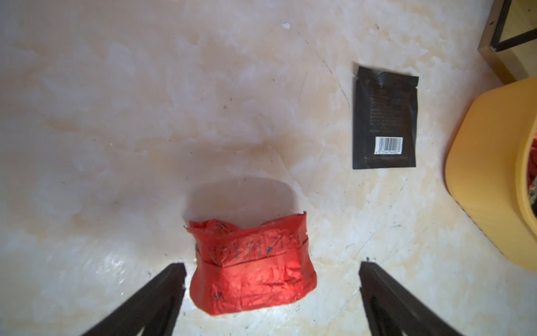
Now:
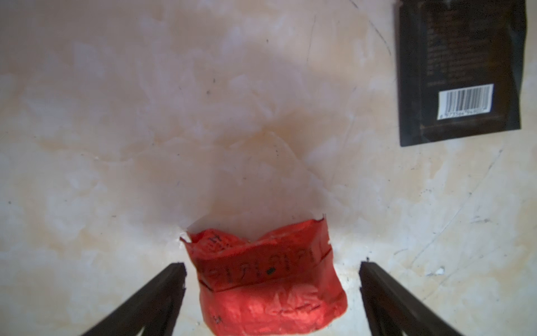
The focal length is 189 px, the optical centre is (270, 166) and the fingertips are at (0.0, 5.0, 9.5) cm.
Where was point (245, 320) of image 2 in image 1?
[243, 294]
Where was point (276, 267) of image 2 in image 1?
[274, 246]
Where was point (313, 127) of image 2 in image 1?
[298, 147]
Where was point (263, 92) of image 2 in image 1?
[267, 116]
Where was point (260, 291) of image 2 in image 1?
[259, 267]
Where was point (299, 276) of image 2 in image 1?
[289, 254]
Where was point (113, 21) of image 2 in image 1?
[153, 34]
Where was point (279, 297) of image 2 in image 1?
[273, 271]
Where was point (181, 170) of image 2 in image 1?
[192, 166]
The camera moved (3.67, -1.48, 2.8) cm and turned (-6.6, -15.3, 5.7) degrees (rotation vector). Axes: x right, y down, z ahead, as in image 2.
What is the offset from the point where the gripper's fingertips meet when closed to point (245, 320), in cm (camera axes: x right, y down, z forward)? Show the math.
Match in image 1: (243, 294)
Lens distortion: small
Without the rotation = (243, 294) rotated by (6.6, 15.3, -5.7) degrees = (305, 265)
Shift in x = 305 − 245 = 60 px
Pixels from centre = 305 − 270 = 35 px
Depth = (focal length × move right − pixels from centre × move ahead) / shift = (189 × 3.67 − 35 × 2.8) / 60 = (693.63 − 98) / 60 = 595.63 / 60 = 9.9 cm
Right of the camera ≈ -1.3 cm
Down from the camera ≈ 7.6 cm
Offset = (right, down, depth) − fingertips = (-1.3, 7.6, 9.9) − (0.0, 5.0, 9.5) = (-1.3, 2.6, 0.4) cm
Would the fingertips close on that exact spot? no
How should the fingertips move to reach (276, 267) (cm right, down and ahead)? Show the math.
Match in image 1: (274, 246)
Lens distortion: small
Without the rotation = (274, 246) rotated by (6.6, 15.3, -5.7) degrees = (332, 221)
Shift in x = 332 − 276 = 56 px
Pixels from centre = 332 − 270 = 62 px
Depth = (focal length × move right − pixels from centre × move ahead) / shift = (189 × 3.67 − 62 × 2.8) / 56 = (693.63 − 173.6) / 56 = 520.03 / 56 = 9.3 cm
Right of the camera ≈ 0.3 cm
Down from the camera ≈ 4.7 cm
Offset = (right, down, depth) − fingertips = (0.3, 4.7, 9.3) − (0.0, 5.0, 9.5) = (0.3, -0.3, -0.2) cm
Would the fingertips close on that exact spot? yes
